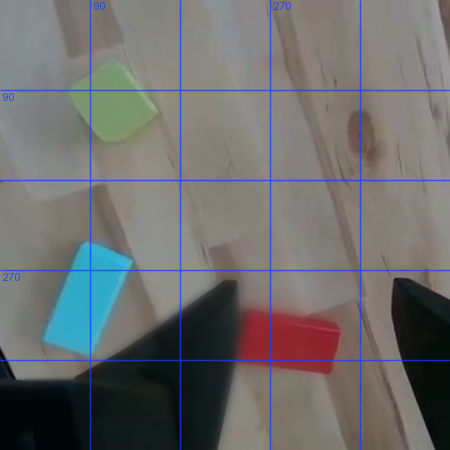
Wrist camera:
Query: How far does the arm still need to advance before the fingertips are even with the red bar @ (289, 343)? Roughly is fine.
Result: The red bar @ (289, 343) lies ahead of the gripper tips, along the gripper axis, by 116 mm.
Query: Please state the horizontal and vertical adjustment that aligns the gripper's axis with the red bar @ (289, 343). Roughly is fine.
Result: Pointing the fingers straight at the red bar @ (289, 343) calls for a shift of 6 mm to the left and 101 mm down.
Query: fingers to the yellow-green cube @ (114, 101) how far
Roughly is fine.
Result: The distance from the fingertips to the yellow-green cube @ (114, 101) is 154 mm.
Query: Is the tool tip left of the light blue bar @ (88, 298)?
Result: Nope
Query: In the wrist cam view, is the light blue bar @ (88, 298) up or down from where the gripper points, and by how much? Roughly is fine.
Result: Looking through the wrist camera, the vertical separation between the gripper's forward line and the light blue bar @ (88, 298) is 65 mm down.
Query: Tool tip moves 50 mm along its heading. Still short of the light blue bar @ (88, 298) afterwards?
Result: Yep
